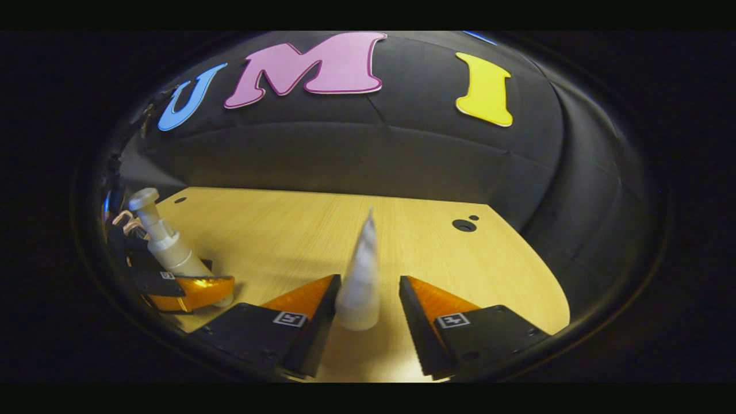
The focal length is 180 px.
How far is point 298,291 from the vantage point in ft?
0.353

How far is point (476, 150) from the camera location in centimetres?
33.8

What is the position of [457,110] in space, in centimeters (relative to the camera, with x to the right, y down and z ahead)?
(20.4, -28.6, 26.9)

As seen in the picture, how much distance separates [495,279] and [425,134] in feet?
1.167

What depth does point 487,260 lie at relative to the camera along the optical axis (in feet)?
0.777

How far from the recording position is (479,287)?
183mm

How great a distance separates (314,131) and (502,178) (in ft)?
1.751

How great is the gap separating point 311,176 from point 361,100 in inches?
9.87

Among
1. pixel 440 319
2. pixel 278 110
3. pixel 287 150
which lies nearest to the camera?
pixel 440 319

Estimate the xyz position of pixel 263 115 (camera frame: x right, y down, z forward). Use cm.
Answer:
(-25.8, -29.1, 27.5)

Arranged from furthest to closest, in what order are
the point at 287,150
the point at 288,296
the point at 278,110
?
the point at 287,150, the point at 278,110, the point at 288,296

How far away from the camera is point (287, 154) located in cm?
37.1

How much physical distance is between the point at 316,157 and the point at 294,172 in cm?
8.2

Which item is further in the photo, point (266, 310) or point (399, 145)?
point (399, 145)

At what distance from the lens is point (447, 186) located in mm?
428

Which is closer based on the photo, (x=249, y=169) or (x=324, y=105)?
(x=324, y=105)

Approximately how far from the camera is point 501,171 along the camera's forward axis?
1.194 ft

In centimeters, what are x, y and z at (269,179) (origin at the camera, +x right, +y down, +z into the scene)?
(-28.4, -13.6, 42.5)

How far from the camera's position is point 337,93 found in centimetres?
25.9

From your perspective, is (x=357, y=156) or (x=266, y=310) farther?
(x=357, y=156)

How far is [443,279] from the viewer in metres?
0.206

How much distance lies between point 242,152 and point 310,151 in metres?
0.221

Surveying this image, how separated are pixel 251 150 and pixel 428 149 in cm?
45.9
